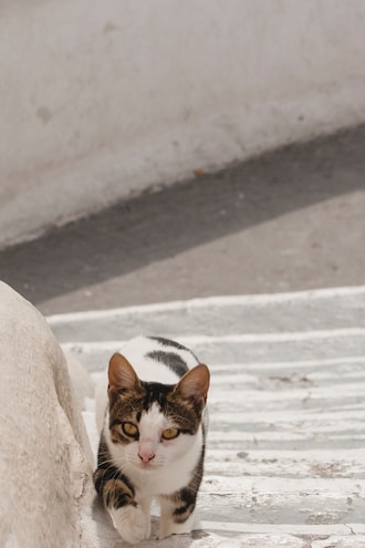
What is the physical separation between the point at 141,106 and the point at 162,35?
0.34 metres

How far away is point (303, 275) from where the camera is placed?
5.56 meters

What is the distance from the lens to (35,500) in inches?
80.6

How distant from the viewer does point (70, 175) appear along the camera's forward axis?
6115 mm

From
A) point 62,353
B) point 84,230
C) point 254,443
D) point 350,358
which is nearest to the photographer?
point 62,353

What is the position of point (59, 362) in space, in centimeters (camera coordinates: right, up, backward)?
(-24, -17, -250)

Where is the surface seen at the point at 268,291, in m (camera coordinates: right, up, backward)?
(0.36, -0.08, -5.47)

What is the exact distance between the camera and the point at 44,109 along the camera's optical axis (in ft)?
19.6

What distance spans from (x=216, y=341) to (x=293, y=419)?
1078 mm

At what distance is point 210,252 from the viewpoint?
5767 mm

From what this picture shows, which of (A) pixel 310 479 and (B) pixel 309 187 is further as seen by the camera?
(B) pixel 309 187

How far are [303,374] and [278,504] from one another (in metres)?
1.56

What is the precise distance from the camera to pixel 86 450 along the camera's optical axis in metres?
2.66

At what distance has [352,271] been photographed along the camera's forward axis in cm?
559

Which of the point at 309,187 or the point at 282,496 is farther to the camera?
the point at 309,187

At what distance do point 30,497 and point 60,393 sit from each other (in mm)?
482

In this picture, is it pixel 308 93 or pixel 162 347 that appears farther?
pixel 308 93

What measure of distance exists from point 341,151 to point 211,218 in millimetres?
964

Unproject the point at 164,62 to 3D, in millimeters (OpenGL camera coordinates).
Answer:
(-84, 1002, -6318)

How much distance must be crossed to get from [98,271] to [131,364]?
306 centimetres

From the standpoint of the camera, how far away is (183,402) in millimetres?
2496

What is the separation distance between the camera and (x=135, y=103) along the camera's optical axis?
6288 millimetres

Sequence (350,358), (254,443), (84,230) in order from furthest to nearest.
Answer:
1. (84,230)
2. (350,358)
3. (254,443)
